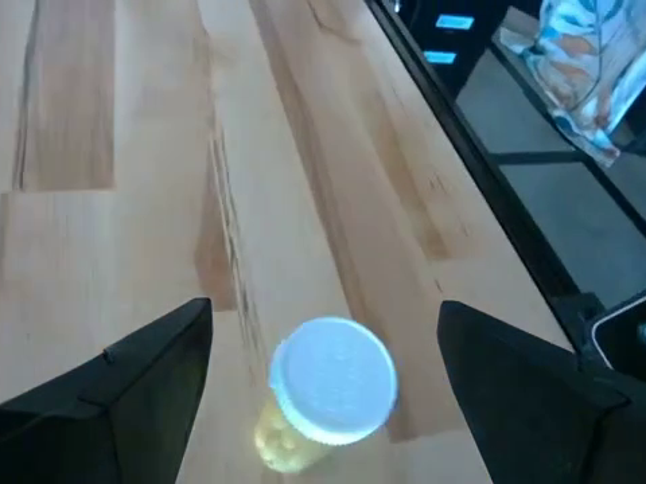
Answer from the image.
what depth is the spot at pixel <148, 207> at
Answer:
About 18.3 cm from the camera.
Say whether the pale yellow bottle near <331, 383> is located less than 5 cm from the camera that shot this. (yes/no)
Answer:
no
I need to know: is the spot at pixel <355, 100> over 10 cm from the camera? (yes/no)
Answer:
yes
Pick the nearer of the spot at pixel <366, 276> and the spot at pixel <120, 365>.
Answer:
Pretty sure it's the spot at pixel <120, 365>.
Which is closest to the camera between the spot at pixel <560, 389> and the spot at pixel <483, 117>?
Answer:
Looks like the spot at pixel <560, 389>.
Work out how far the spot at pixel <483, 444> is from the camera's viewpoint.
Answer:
About 9.0 cm.
